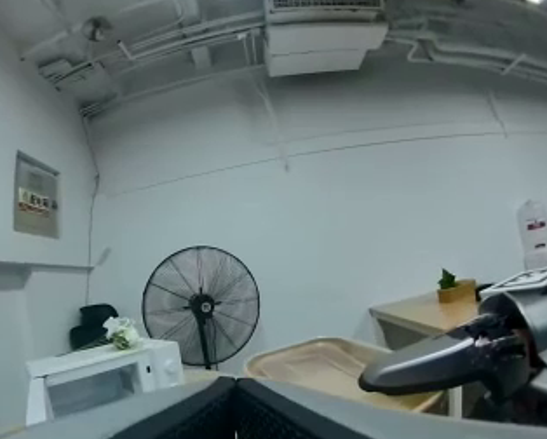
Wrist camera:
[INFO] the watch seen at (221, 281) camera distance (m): Not in the image
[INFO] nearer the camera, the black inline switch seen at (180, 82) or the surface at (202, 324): Black inline switch not found
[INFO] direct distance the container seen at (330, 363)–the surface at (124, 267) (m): 2.18
